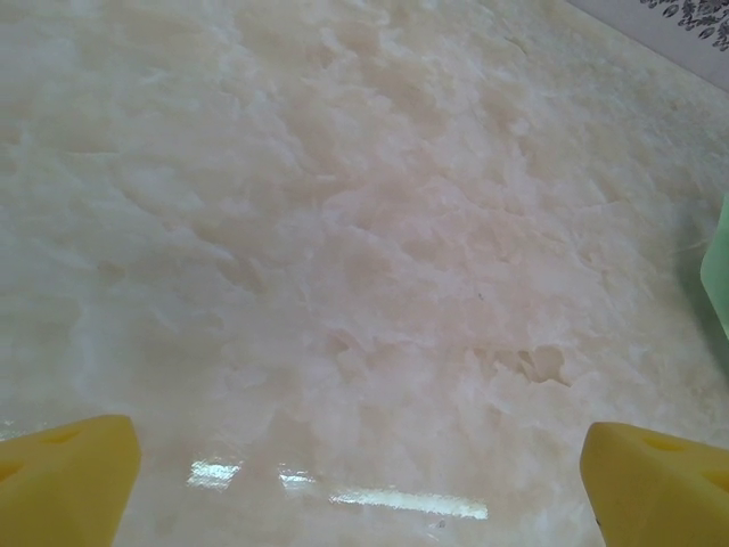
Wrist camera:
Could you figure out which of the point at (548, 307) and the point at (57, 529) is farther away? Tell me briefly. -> the point at (548, 307)
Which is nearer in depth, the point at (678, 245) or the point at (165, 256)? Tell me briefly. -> Closer: the point at (165, 256)
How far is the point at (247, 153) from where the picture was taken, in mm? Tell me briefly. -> Maybe 273 mm.
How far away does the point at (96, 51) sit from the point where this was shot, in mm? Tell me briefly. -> Close to 257 mm.
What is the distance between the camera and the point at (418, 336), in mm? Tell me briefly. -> Maybe 275 mm.
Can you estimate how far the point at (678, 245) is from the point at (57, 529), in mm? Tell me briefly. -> roughly 497 mm
